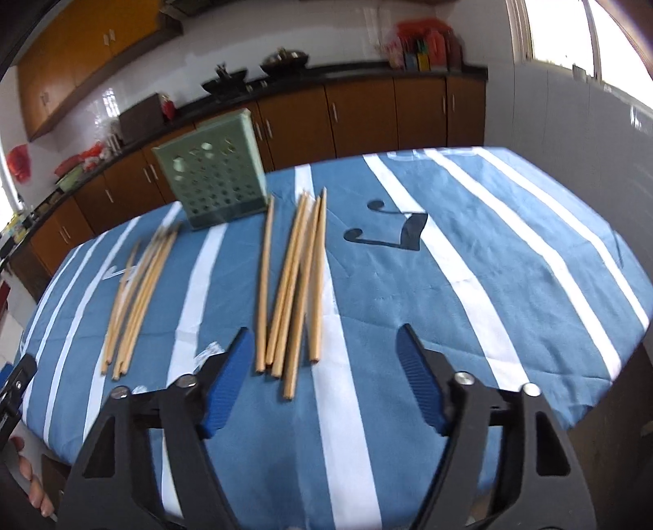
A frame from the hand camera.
Question: The point at column 511, row 234 — depth?
Answer: In camera coordinates, the point at column 511, row 234 has a depth of 241 millimetres.

Question: Report the depth value at the point at column 329, row 331.
Answer: The point at column 329, row 331 lies at roughly 195 millimetres from the camera.

Question: 74 millimetres — is the point at column 294, row 468 closer than that to the camera?
Answer: no

Question: How far does the point at column 294, row 468 sit from the chopsticks at pixel column 294, row 285?
Answer: The distance from the chopsticks at pixel column 294, row 285 to the point at column 294, row 468 is 158 millimetres.

Question: Please estimate how far the point at column 511, row 234 lies from the point at column 329, row 331.
Answer: The segment joining the point at column 511, row 234 and the point at column 329, row 331 has a length of 241 millimetres.

Question: how far away is the point at column 345, row 82 from the point at column 288, row 462
Answer: A straight line from the point at column 288, row 462 to the point at column 345, row 82 would be 1528 millimetres long.

